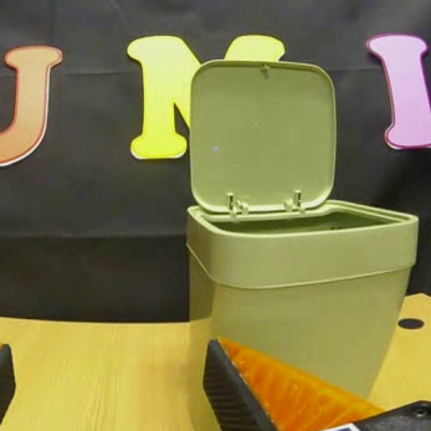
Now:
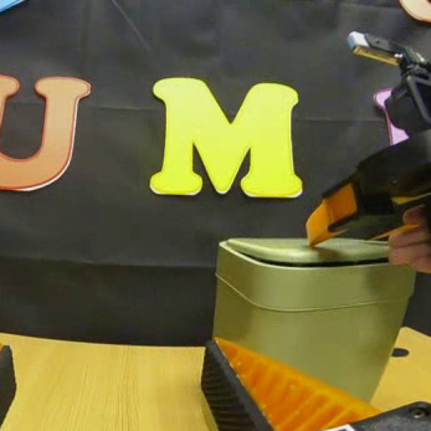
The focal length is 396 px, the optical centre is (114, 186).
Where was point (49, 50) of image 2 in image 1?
[17, 21]
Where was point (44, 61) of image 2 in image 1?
[12, 33]
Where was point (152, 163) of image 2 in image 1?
[131, 127]
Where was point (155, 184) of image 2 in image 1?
[137, 149]
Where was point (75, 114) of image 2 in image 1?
[47, 83]
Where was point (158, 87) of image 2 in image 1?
[132, 48]
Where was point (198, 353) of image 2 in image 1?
[190, 333]
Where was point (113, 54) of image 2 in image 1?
[83, 18]
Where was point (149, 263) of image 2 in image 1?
[137, 234]
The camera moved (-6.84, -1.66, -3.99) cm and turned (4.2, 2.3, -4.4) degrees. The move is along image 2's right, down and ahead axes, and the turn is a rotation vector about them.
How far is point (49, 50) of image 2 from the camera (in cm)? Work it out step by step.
Match in image 1: (17, 21)
Lens distortion: too large to triangulate
Depth ≈ 83.0 cm
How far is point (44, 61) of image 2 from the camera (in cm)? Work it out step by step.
Match in image 1: (12, 33)
Lens distortion: too large to triangulate
Depth ≈ 82.5 cm
